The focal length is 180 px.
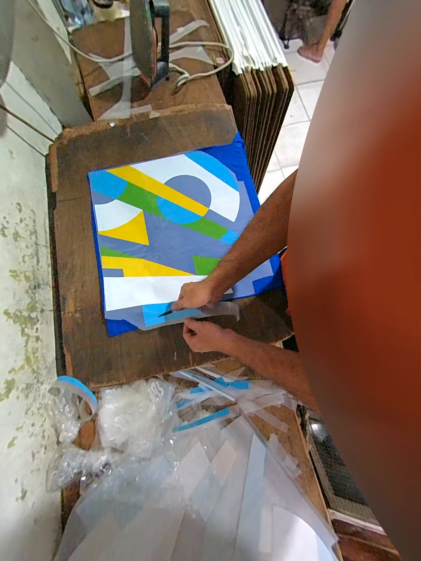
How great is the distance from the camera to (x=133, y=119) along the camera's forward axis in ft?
2.032

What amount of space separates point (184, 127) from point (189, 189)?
0.774 feet

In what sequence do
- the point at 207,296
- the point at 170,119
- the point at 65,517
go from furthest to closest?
the point at 170,119
the point at 65,517
the point at 207,296

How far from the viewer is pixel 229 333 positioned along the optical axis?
15.15 inches

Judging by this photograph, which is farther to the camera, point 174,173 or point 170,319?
point 174,173

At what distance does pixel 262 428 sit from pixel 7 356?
2.016 feet

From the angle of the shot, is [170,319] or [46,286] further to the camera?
[46,286]

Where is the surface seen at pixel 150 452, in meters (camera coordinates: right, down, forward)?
(-0.146, 0.417, 0.445)

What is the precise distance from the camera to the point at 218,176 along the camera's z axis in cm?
58.0

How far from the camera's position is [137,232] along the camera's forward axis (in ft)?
1.787

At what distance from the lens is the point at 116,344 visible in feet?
1.585

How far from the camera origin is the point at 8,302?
0.427 metres

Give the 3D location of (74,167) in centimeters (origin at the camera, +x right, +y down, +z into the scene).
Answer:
(-43.3, -36.0, 58.8)

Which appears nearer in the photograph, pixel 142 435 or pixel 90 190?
pixel 142 435

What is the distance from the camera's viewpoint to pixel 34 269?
20.32 inches

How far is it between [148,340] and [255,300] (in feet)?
1.003

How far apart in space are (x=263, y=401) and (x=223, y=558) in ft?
1.081

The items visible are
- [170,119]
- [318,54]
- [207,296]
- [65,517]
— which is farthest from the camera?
[318,54]

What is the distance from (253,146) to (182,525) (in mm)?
1293

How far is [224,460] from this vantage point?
44.3cm

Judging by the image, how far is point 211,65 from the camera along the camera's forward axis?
0.660 m

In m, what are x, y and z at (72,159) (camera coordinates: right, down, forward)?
(-0.441, -0.385, 0.586)

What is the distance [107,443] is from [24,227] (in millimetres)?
616
